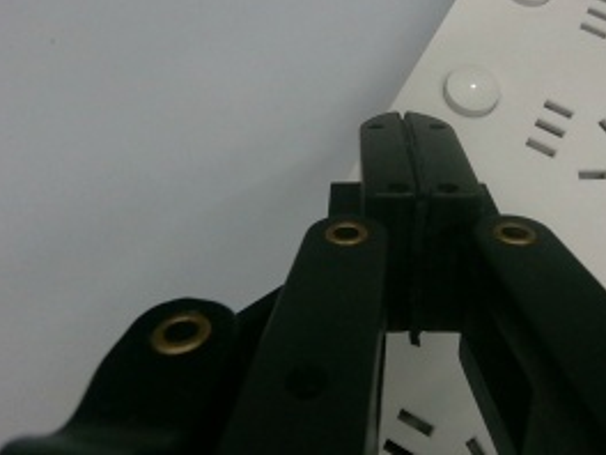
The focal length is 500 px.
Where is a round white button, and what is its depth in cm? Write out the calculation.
Location: (469, 83)
Endpoints: (446, 91), (499, 91)
Size in pixels = 499 − 446 = 53 px
Actual size ≈ 1.4 cm
Depth = focal length × actual size / size in pixels = 500 × 1.4 / 53 = 13.2 cm
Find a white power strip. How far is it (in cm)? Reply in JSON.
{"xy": [554, 67], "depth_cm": 13.8}
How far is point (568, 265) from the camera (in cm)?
6.8
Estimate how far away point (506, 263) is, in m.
0.068
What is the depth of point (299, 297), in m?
0.062
